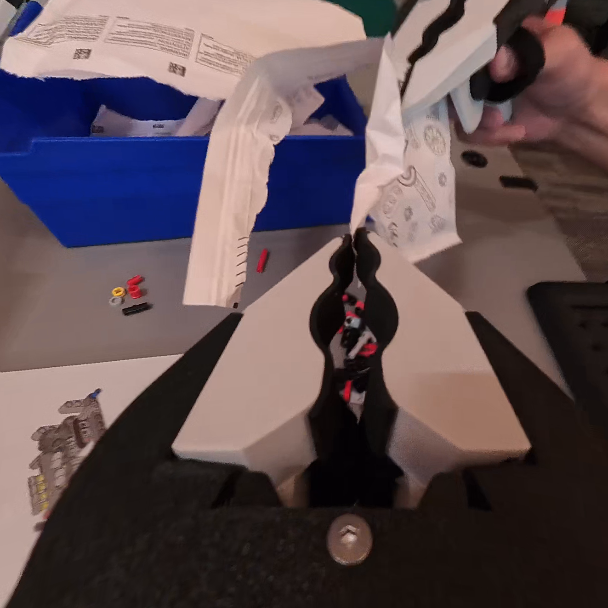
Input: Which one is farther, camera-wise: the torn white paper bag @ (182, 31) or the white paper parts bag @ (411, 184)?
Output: torn white paper bag
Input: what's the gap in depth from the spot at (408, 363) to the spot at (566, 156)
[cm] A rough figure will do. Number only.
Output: 167
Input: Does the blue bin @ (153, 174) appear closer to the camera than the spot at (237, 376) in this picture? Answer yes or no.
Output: No
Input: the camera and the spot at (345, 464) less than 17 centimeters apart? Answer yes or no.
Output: No
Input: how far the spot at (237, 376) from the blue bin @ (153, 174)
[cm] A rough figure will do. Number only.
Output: 23
